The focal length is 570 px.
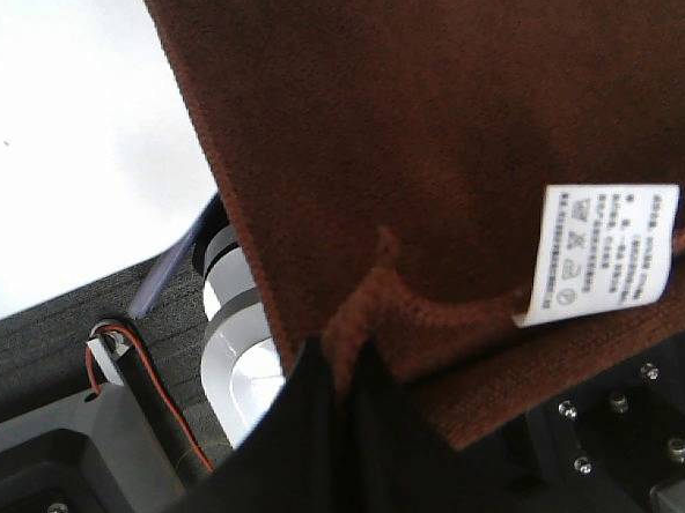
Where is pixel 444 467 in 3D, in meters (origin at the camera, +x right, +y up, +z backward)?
(0.013, -0.027, -0.074)

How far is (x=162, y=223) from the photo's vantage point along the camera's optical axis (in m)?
0.282

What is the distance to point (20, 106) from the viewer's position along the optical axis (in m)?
0.254

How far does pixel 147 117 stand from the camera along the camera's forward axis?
0.266 m

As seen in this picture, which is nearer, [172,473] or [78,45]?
[78,45]

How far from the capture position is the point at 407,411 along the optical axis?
0.089 m

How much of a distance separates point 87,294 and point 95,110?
0.805m

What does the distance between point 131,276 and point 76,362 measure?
0.179m

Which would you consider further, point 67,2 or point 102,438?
point 102,438

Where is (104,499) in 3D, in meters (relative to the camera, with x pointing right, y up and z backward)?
(-0.120, -0.123, -0.296)

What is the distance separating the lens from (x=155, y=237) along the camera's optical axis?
28.3 centimetres

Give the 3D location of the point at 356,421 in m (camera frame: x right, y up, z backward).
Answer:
(0.002, -0.025, -0.088)

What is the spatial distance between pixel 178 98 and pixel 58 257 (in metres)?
0.097

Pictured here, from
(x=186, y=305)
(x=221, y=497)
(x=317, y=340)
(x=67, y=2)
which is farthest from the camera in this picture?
(x=186, y=305)

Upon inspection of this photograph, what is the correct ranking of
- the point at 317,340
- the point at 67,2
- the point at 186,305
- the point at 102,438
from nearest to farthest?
the point at 317,340 < the point at 67,2 < the point at 102,438 < the point at 186,305

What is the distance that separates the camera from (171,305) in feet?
3.431

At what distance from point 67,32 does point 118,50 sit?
2.2cm

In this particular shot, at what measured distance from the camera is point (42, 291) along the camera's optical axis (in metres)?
0.283

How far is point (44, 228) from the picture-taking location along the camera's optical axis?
0.272m

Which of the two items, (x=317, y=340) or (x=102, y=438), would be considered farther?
(x=102, y=438)

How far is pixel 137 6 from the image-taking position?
25.1cm

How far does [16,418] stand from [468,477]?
109.9 cm

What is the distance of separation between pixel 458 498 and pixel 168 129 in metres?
0.241
